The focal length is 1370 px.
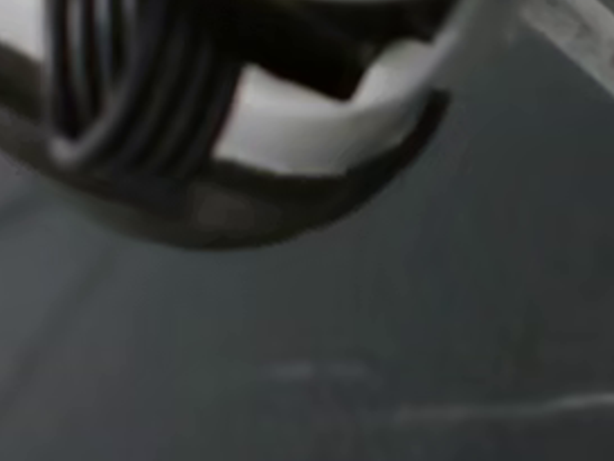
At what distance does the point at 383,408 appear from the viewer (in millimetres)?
276

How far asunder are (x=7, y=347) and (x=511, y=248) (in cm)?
23.2

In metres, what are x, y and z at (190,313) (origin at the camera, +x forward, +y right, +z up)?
(0.384, -0.032, -0.023)

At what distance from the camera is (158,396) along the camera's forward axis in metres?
0.354

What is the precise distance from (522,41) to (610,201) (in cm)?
10.9

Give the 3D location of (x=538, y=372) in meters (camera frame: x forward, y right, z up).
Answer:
(0.249, 0.042, -0.026)

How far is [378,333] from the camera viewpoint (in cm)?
30.1

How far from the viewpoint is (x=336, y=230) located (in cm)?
36.2

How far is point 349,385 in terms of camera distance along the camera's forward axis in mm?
292

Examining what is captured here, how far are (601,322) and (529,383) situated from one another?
0.057 feet

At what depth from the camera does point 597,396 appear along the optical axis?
0.758 ft

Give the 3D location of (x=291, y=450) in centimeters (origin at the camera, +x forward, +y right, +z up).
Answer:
(28.8, -0.3, -4.6)

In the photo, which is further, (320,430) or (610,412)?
(320,430)

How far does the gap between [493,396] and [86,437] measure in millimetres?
147

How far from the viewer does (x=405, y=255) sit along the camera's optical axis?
323 millimetres

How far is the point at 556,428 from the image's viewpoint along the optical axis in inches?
9.14

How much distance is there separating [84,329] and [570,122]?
181 mm

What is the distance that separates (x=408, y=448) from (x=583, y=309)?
0.042 metres

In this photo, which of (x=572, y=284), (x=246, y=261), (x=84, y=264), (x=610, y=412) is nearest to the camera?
(x=610, y=412)

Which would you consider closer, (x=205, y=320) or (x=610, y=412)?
(x=610, y=412)

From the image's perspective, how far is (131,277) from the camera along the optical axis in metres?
0.444

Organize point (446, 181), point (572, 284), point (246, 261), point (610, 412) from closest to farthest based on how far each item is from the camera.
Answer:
point (610, 412), point (572, 284), point (446, 181), point (246, 261)
